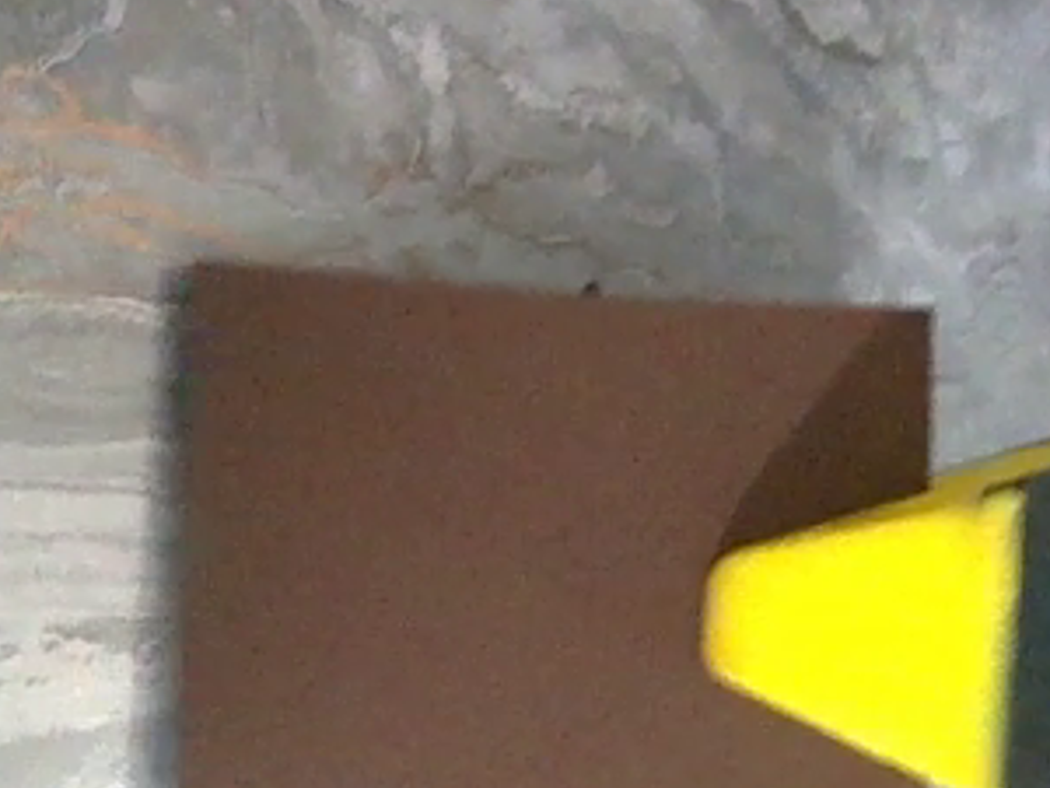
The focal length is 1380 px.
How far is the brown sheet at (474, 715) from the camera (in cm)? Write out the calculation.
True size ≈ 7.5 cm
Opposite edges: (176, 711), (774, 720)
Apparent size = sqrt((774 - 176)^2 + (720 - 711)^2) = 598 px
Depth = focal length * true size / apparent size = 1380 * 7.5 / 598 = 17.3 cm
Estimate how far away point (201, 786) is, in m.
0.156
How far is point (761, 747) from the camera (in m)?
0.175
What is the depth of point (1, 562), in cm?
14.6
